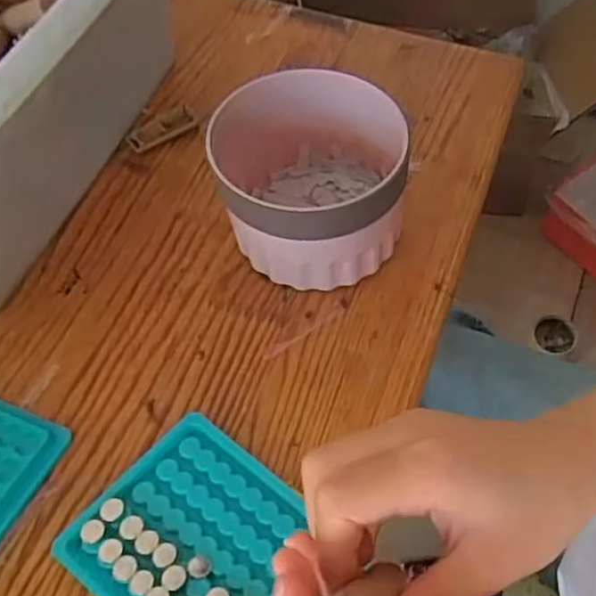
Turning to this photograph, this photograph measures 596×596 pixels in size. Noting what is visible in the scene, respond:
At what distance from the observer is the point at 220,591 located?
338mm

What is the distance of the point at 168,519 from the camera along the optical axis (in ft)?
1.20

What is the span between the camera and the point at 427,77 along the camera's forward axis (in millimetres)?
530

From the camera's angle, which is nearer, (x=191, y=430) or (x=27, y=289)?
(x=191, y=430)

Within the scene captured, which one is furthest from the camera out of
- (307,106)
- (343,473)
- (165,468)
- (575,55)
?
(575,55)

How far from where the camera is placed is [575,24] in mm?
988

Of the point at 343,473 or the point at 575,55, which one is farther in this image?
the point at 575,55

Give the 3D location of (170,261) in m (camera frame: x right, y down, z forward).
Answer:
(-0.077, -0.023, 0.464)

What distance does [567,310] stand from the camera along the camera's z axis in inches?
40.08

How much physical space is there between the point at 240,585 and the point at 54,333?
191mm

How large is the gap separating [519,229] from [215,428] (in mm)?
850

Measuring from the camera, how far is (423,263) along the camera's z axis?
0.44 m

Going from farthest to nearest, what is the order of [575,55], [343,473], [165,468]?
[575,55] → [165,468] → [343,473]

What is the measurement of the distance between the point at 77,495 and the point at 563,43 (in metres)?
0.96

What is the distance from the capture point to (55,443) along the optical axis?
398mm

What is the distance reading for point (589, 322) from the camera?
0.97m

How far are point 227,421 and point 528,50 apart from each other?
0.92 meters

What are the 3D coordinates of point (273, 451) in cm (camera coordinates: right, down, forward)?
(-1.1, 8.5, 38.2)

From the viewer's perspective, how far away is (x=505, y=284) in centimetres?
103.5

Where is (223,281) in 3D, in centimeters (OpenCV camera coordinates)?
(-4.4, -1.0, 45.2)

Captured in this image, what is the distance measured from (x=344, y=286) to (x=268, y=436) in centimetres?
10.6

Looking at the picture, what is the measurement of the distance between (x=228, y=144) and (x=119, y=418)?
0.618ft

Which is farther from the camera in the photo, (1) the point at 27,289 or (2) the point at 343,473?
(1) the point at 27,289
